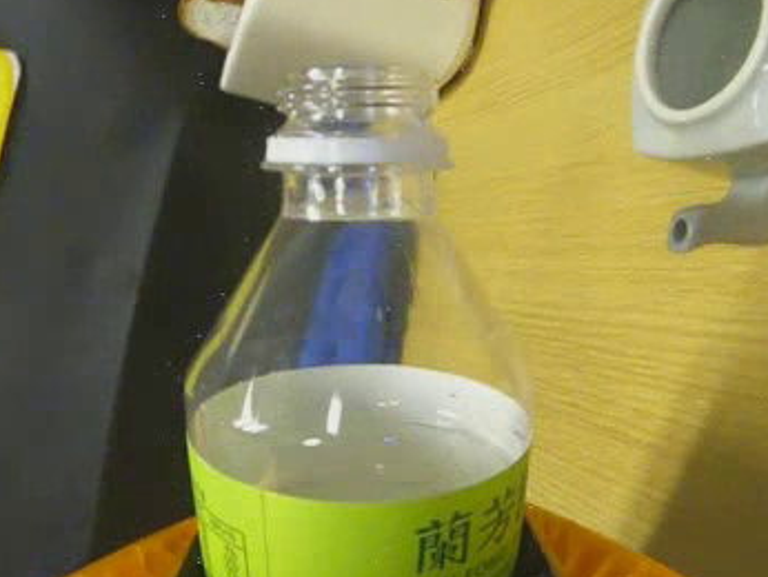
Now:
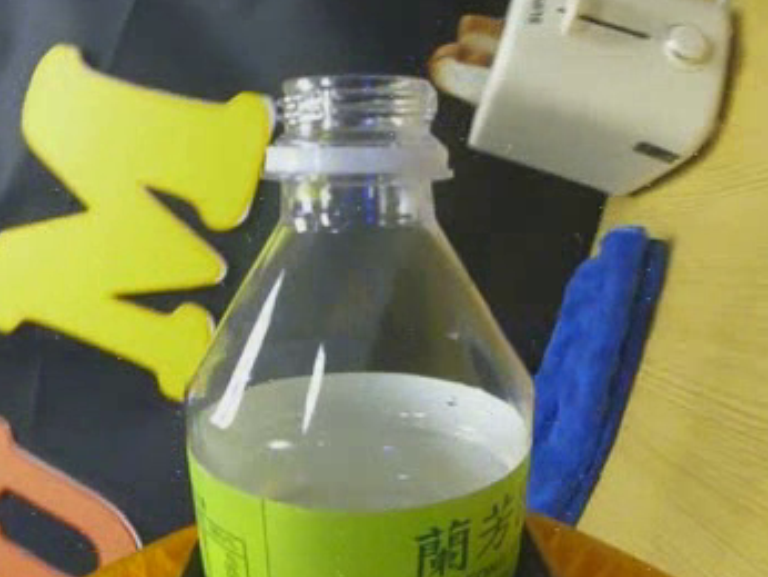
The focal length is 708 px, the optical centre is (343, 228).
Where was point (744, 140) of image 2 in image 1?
[500, 60]
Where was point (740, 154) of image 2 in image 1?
[497, 72]
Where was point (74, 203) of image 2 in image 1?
out of view
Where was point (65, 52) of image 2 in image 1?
out of view
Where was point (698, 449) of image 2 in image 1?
hidden
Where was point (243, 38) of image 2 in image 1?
out of view
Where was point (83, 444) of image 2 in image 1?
out of view
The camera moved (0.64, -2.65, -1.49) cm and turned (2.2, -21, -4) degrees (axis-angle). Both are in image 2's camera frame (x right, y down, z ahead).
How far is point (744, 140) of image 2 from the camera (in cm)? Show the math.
Same point in image 1: (500, 60)
Lens distortion: too large to triangulate
Estimated depth ≈ 36.5 cm
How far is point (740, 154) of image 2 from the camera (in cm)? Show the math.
Same point in image 1: (497, 72)
Lens distortion: too large to triangulate
Estimated depth ≈ 36.5 cm
